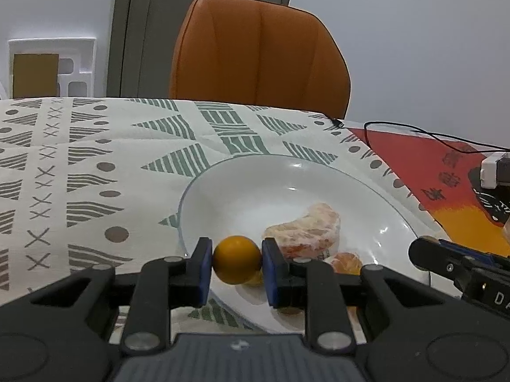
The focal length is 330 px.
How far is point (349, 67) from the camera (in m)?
1.250
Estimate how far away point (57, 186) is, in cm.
26.8
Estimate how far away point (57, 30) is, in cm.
132.9
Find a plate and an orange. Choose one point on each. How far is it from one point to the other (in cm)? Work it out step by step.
Plate: at (242, 194), depth ≈ 29.7 cm
Orange: at (235, 256), depth ≈ 12.7 cm
Offset across the image ≈ 1.2 cm
Depth offset = 29.7 - 12.7 = 17.0 cm
Total distance = √(offset across the image² + depth offset²) = √(1.2² + 17.0²) = 17.0 cm
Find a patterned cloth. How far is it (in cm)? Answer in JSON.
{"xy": [37, 190], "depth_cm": 25.9}
